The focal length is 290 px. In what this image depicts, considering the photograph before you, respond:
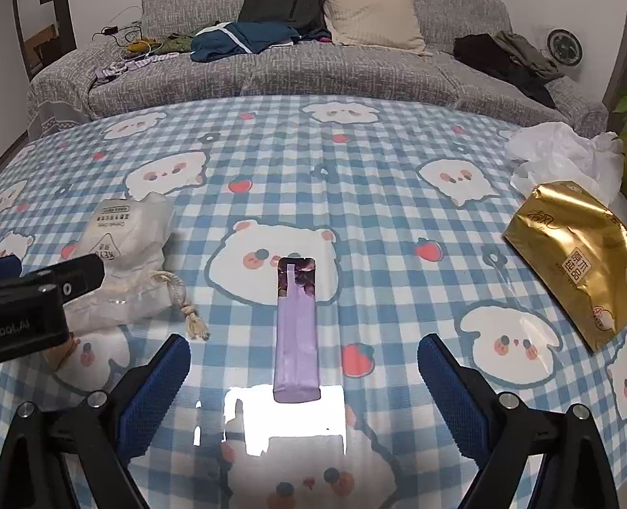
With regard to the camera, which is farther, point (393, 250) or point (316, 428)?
point (393, 250)

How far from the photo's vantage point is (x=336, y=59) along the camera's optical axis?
2.498 feet

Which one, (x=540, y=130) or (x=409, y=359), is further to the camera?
(x=540, y=130)

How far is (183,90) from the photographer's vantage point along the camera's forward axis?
29.15 inches

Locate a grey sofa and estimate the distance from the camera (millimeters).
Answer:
(299, 67), 733 millimeters

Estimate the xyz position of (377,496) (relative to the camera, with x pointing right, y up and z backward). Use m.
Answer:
(0.037, -0.136, -0.121)

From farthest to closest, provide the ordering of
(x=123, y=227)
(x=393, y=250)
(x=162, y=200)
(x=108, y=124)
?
(x=108, y=124) > (x=393, y=250) > (x=162, y=200) > (x=123, y=227)

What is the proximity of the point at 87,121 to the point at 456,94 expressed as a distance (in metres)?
1.277

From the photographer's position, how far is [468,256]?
9.18 inches

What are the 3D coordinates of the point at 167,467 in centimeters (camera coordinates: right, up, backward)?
(-8.5, -12.5, -12.3)

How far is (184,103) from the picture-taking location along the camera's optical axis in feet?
1.362

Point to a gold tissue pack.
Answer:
(578,256)

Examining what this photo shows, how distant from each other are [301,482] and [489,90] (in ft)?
3.758

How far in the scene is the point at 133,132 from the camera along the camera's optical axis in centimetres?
35.8

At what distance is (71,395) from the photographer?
13.8 cm

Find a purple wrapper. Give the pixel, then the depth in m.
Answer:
(297, 330), 0.181 m

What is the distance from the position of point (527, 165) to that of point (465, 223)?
0.156 meters

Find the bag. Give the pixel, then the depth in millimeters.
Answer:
(127, 253), 174 millimeters

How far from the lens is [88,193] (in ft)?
0.884

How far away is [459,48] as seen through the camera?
3.280ft

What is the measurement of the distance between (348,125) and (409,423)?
346 millimetres
